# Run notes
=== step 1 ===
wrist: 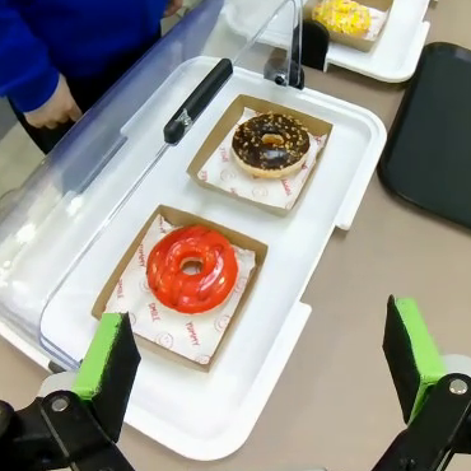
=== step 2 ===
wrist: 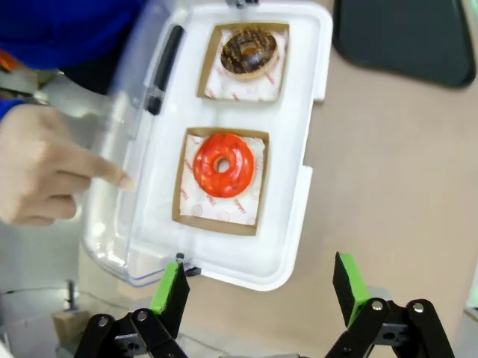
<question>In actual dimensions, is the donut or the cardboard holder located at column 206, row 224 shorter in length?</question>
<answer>donut</answer>
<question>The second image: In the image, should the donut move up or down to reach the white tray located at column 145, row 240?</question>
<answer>down</answer>
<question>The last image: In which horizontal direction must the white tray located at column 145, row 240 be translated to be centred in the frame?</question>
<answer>right</answer>
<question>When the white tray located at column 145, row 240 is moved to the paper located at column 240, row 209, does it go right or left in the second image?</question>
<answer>right</answer>
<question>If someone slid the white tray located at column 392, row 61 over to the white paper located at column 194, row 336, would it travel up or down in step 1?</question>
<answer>down</answer>
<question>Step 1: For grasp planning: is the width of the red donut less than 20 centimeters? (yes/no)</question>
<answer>Yes</answer>
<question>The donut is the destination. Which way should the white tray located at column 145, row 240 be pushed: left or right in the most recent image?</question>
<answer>right</answer>
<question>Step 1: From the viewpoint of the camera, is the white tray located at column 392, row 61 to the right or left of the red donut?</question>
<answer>right</answer>
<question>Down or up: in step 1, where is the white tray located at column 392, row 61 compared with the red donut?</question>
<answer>up</answer>
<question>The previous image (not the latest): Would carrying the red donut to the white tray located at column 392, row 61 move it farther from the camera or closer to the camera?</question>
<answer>farther</answer>
